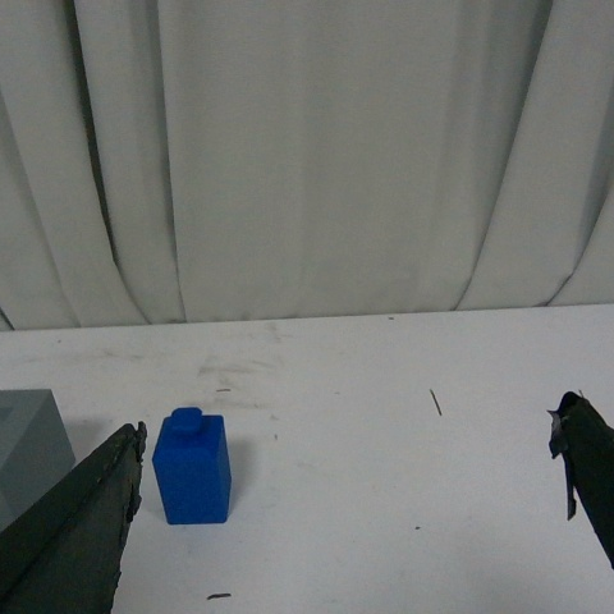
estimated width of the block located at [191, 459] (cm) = 5.2
